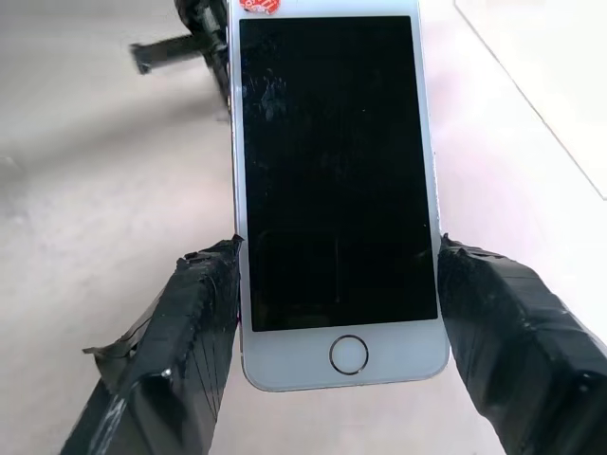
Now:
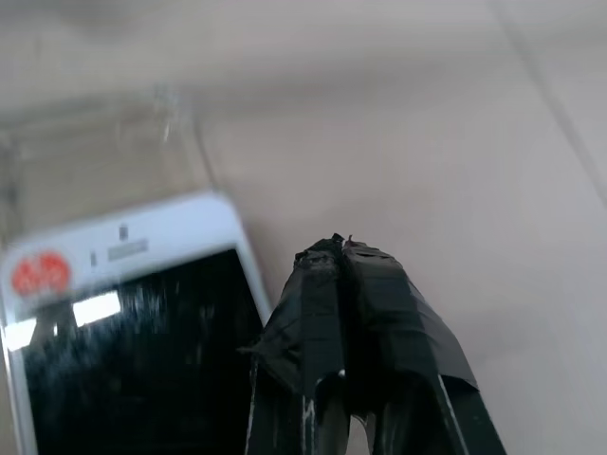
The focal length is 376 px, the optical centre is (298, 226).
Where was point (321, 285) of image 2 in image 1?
on the gripper
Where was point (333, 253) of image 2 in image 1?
on the gripper
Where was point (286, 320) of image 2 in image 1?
on the gripper
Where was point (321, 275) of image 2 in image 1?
on the gripper
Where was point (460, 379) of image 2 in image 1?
on the gripper
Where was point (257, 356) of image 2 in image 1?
on the gripper
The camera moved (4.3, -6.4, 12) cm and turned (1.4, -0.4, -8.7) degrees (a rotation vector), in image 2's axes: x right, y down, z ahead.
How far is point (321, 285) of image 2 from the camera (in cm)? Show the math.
Match in image 1: it moves with the camera, so can't triangulate
Estimated depth ≈ 7.0 cm
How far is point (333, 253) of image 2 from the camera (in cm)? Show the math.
Match in image 1: it moves with the camera, so can't triangulate
Estimated depth ≈ 8.6 cm
